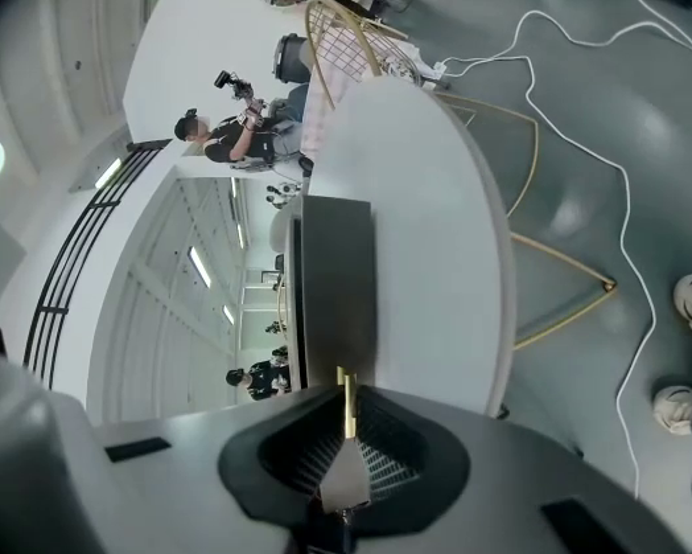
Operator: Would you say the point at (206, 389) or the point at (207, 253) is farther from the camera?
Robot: The point at (207, 253)
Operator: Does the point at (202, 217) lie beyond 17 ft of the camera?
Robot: No
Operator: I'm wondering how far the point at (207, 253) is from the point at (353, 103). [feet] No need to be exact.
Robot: About 17 ft
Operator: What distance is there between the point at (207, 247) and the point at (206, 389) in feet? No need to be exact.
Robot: About 10 ft
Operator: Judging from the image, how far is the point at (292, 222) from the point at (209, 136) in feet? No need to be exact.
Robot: About 6 ft
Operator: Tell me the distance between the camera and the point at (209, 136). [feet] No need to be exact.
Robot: About 4 ft
